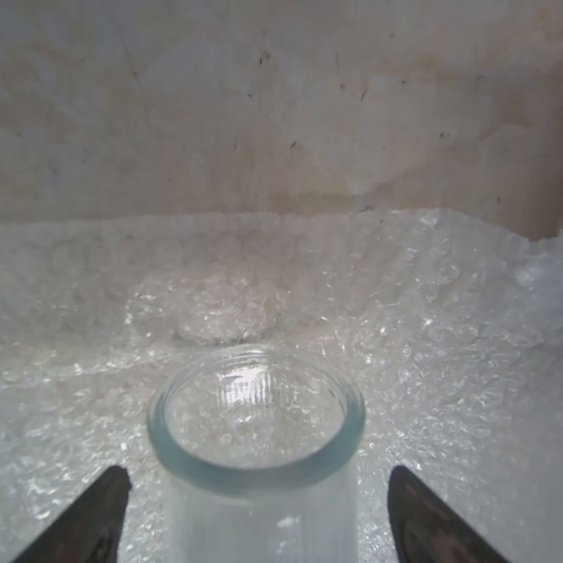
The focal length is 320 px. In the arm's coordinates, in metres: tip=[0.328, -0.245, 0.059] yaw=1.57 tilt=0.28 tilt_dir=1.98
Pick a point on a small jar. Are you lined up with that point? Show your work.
Small jar: pixel (257, 417)
Spot straight below the gripper: (217, 381)
Error right in the picture ≈ 0.018 m
Error up in the picture ≈ -0.021 m
Picture right, in the arm's axes = (cos(yaw), sin(yaw)) = (cos(1.57), sin(1.57)) = (0.001, 1.000)
Picture up, in the arm's axes = (-sin(yaw), cos(yaw)) = (-1.000, 0.001)
Move = error right × picture right + error up × picture up = 0.018 × (0.001, 1.000) + (-0.021) × (-1.000, 0.001) = (0.021, 0.018) m
Target = tip + move = (0.328, -0.245) + (0.021, 0.018) = (0.349, -0.227) m
Distance to move = √(0.021² + 0.018²) = 0.028 m
Lined up (within 0.02 m)? 0.028 ≥ 0.02, so no
